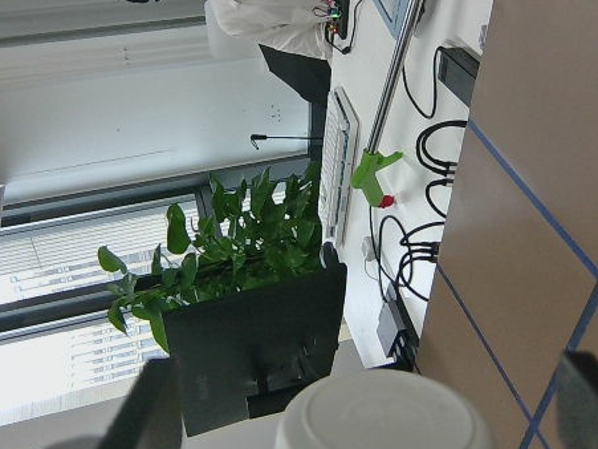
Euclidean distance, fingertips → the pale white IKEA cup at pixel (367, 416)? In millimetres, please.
13 mm.
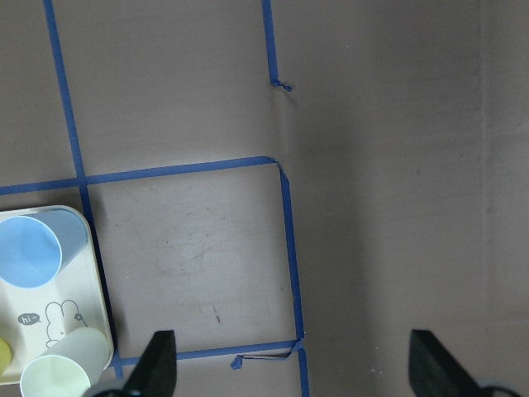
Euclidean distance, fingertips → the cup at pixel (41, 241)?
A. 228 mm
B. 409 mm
B
